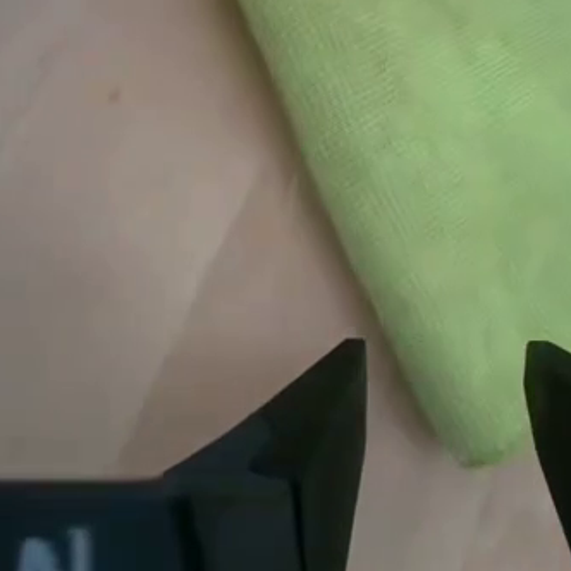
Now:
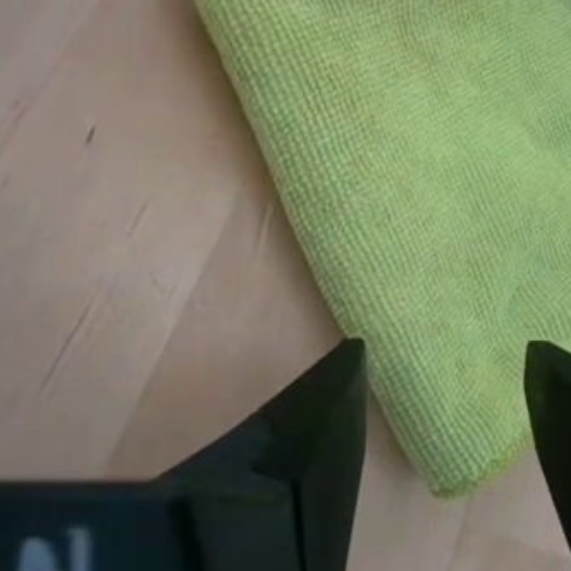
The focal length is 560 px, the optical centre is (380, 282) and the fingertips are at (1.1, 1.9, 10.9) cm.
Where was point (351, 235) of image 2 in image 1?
[379, 199]
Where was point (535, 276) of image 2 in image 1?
[565, 245]
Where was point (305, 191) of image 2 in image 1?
[331, 153]
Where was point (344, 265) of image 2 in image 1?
[372, 230]
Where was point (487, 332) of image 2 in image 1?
[515, 303]
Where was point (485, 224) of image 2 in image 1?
[515, 191]
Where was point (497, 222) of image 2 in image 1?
[527, 189]
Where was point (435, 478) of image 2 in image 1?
[462, 449]
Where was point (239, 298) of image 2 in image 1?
[265, 267]
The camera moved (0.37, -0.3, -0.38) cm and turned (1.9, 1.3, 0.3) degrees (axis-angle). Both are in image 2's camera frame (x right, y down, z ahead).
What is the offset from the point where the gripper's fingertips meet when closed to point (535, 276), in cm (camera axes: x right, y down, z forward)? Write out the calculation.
Same point in image 1: (565, 245)
Lens distortion: small
Without the rotation = (565, 245) rotated by (-1.9, -1.3, -0.3) degrees = (551, 263)
Parallax in x = 551 − 535 = 16 px
Pixels from centre = 551 − 380 = 171 px
Depth = (focal length × move right − pixels from centre × move ahead) ÷ parallax = (560 × 0.37 − 171 × (-0.38)) ÷ 16 = (207.2 − (-64.98)) ÷ 16 = 272.18 ÷ 16 = 17.0 cm
Right of the camera = (x − centre x) × depth ÷ focal length = (535 − 380) × 17.0 ÷ 560 = 4.7 cm
Down from the camera = (y − centre y) × depth ÷ focal length = (276 − 282) × 17.0 ÷ 560 = -0.2 cm
Offset = (right, down, depth) − fingertips = (4.7, -0.2, 17.0) − (1.1, 1.9, 10.9) = (3.6, -2.1, 6.1) cm
Would the fingertips close on that exact spot? no
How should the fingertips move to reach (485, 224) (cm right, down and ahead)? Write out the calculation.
Same point in image 1: (515, 191)
Lens distortion: small
Without the rotation = (515, 191) rotated by (-1.9, -1.3, -0.3) degrees = (501, 210)
Parallax in x = 501 − 485 = 16 px
Pixels from centre = 501 − 380 = 121 px
Depth = (focal length × move right − pixels from centre × move ahead) ÷ parallax = (560 × 0.37 − 121 × (-0.38)) ÷ 16 = (207.2 − (-45.98)) ÷ 16 = 253.18 ÷ 16 = 15.8 cm
Right of the camera = (x − centre x) × depth ÷ focal length = (485 − 380) × 15.8 ÷ 560 = 3.0 cm
Down from the camera = (y − centre y) × depth ÷ focal length = (224 − 282) × 15.8 ÷ 560 = -1.6 cm
Offset = (right, down, depth) − fingertips = (3.0, -1.6, 15.8) − (1.1, 1.9, 10.9) = (1.9, -3.5, 4.9) cm
Would the fingertips close on that exact spot? no
